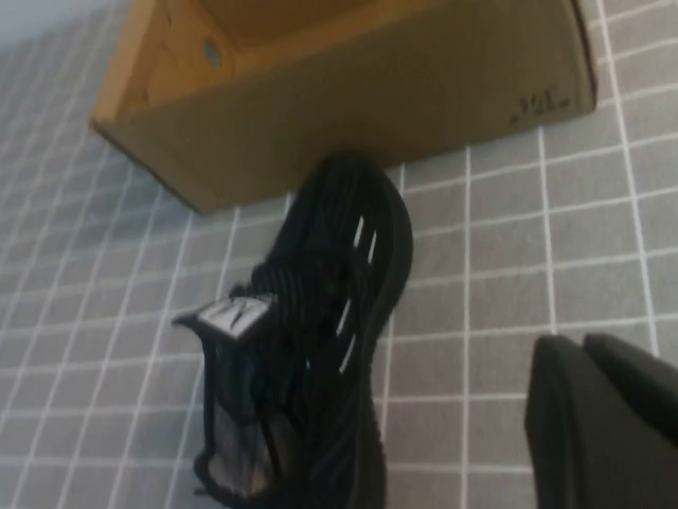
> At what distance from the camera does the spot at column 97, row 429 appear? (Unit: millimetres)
468 millimetres
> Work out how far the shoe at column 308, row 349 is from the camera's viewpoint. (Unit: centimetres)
39.1 centimetres
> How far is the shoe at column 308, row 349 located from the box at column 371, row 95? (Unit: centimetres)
16.4 centimetres
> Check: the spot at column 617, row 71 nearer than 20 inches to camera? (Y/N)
Y
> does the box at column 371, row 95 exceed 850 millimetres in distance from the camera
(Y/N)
N
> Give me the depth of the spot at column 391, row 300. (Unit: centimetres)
40.3 centimetres
